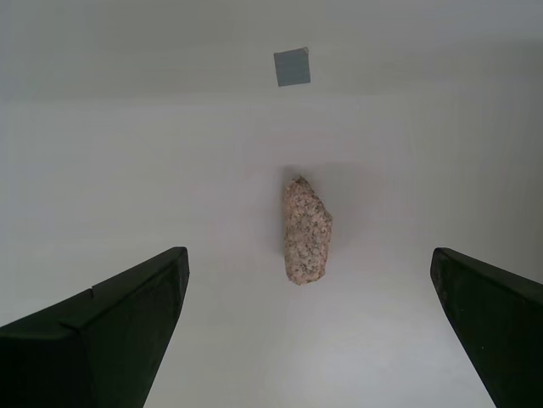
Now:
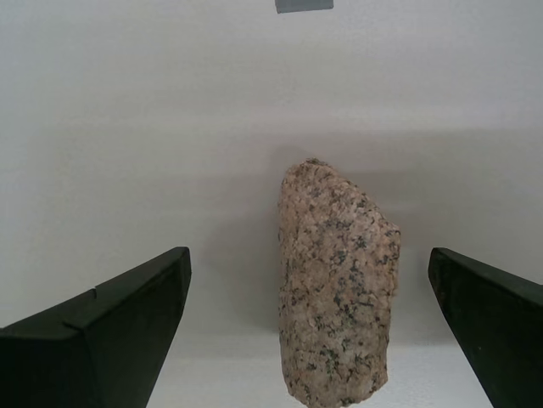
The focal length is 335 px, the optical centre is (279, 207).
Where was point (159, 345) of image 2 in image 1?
on the gripper
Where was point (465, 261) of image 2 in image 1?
on the gripper
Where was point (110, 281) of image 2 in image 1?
on the gripper
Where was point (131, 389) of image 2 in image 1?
on the gripper
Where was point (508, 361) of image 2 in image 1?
on the gripper
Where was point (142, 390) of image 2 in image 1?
on the gripper
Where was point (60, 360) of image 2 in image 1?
on the gripper
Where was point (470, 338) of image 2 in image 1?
on the gripper
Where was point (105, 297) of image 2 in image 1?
on the gripper
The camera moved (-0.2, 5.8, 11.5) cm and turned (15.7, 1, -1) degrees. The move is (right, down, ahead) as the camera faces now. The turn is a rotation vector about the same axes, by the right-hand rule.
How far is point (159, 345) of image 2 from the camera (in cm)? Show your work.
Match in image 1: it moves with the camera, so can't triangulate
Depth ≈ 8.6 cm
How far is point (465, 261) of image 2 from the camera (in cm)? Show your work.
Match in image 1: it moves with the camera, so can't triangulate
Depth ≈ 9.3 cm
